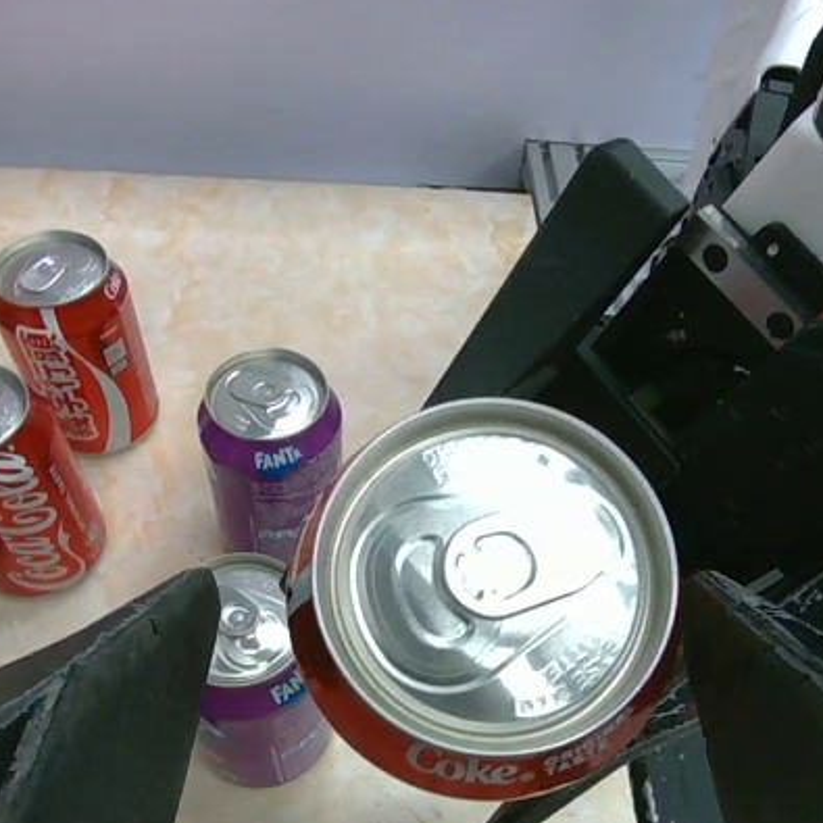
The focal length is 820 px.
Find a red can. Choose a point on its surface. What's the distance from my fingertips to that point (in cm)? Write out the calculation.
Where the fingertips would meet: at (449, 594), depth ≈ 14.9 cm
Red can: at (61, 301), depth ≈ 37.6 cm
Forward = object depth − fingertip depth = 37.6 − 14.9 = 22.7 cm
Right of the fingertips ≈ -17.9 cm
Down from the fingertips ≈ -10.6 cm
Distance = √(forward² + right² + down²) = √(22.7² + (-17.9)² + (-10.6)²) = 30.8 cm
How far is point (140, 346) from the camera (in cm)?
43.3
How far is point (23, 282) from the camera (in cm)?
38.0
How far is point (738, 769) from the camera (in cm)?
11.8
